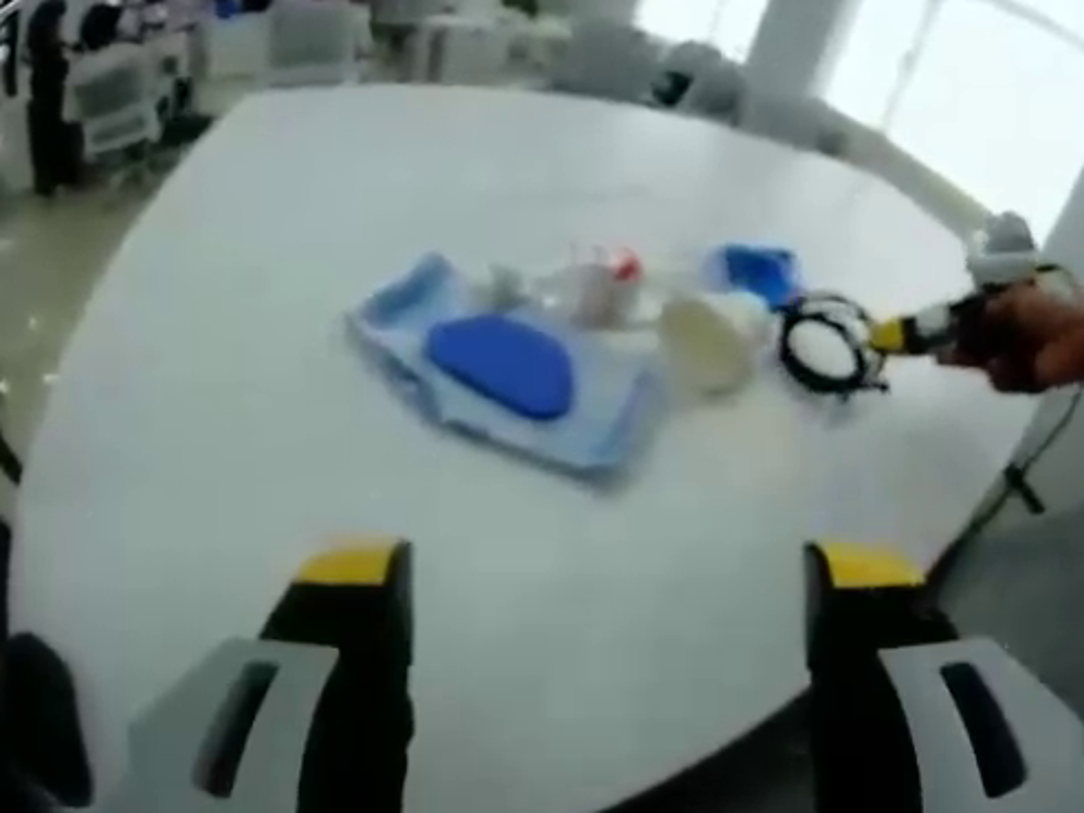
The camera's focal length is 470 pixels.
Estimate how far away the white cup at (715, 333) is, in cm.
36.3
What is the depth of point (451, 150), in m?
0.592
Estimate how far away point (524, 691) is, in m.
0.169
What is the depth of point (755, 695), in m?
0.185
